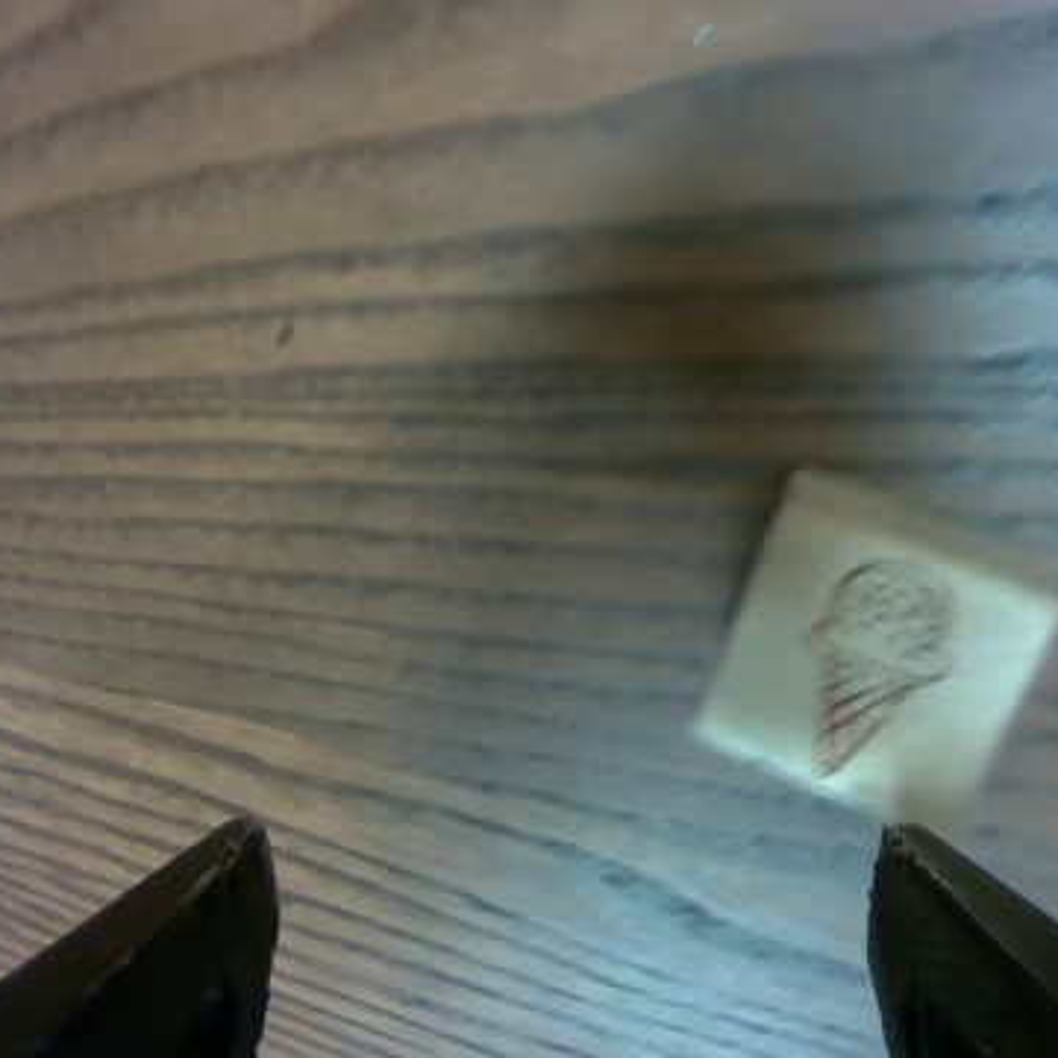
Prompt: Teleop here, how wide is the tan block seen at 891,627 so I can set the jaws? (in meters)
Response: 0.030

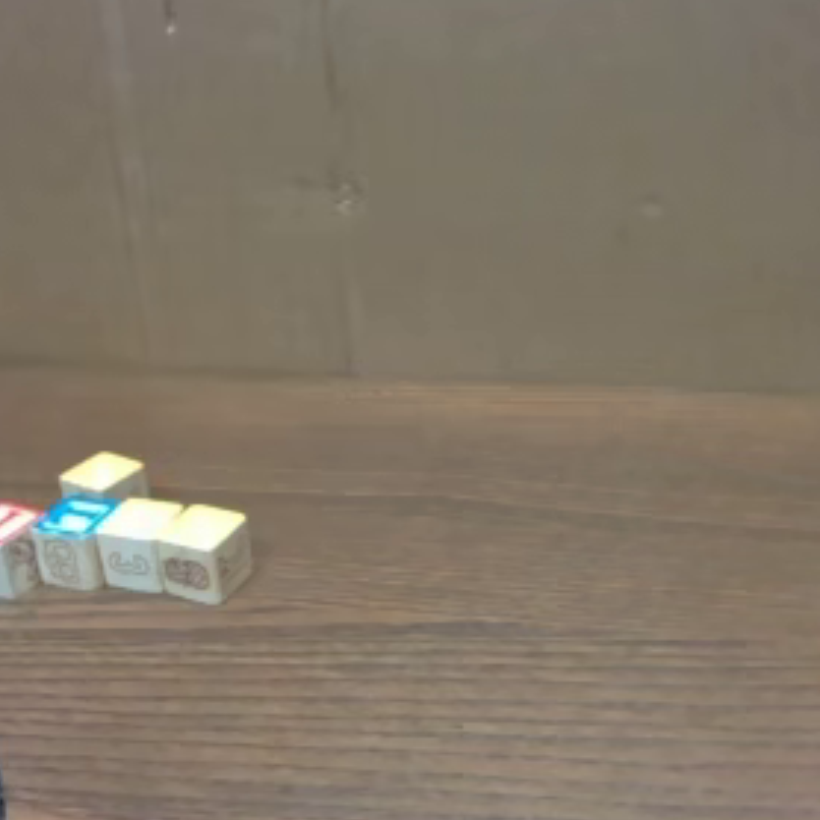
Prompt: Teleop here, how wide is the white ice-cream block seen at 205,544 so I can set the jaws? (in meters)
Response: 0.041

